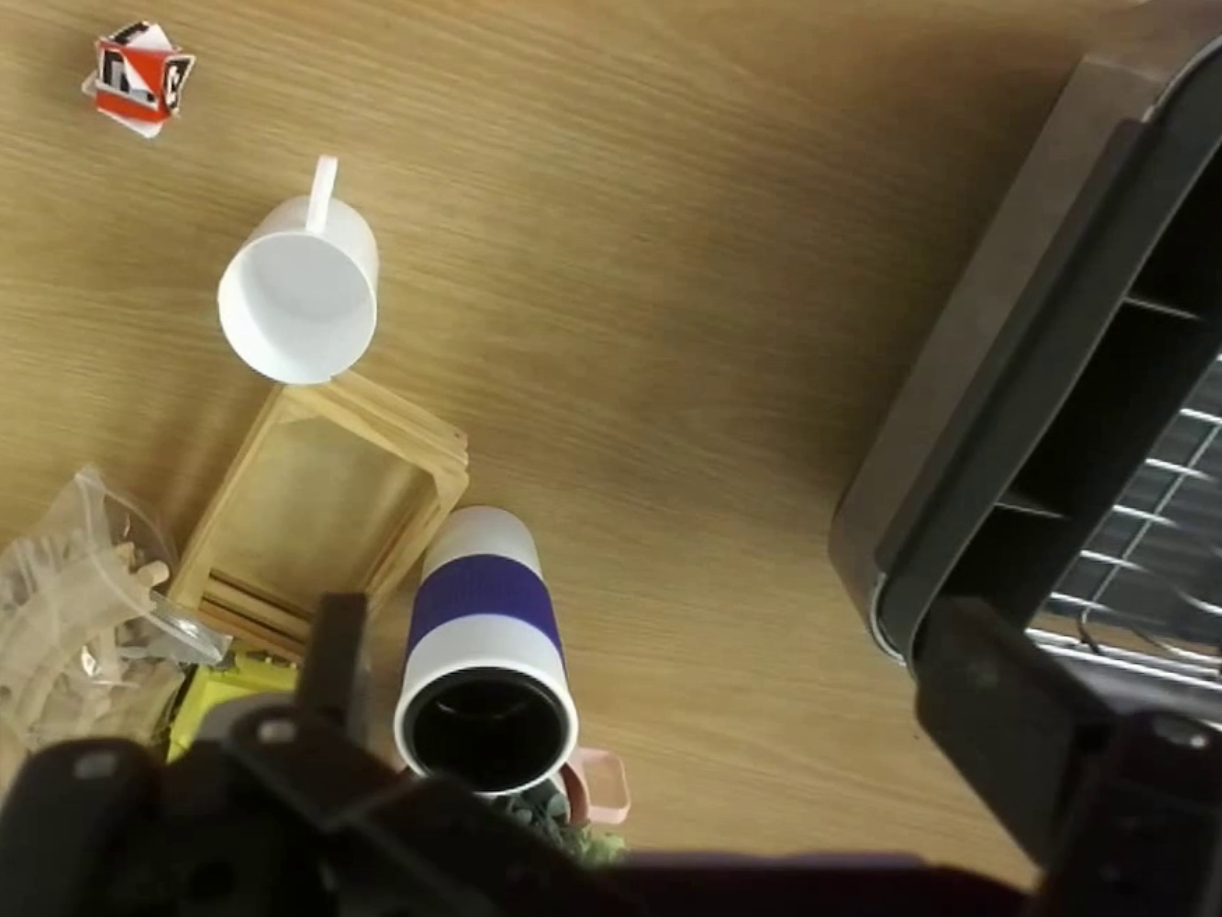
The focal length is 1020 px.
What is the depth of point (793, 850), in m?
0.779
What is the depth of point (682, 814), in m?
0.757
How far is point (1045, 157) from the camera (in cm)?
45.5
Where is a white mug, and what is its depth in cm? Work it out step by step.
Location: (297, 284)
Edge pixels: (255, 228), (371, 334)
Span in the image = sqrt((371 - 255)^2 + (334 - 228)^2) = 157 px
Physical span ≈ 6.9 cm
Distance = focal length * physical span / span in the image = 1020 * 6.9 / 157 = 44.8 cm
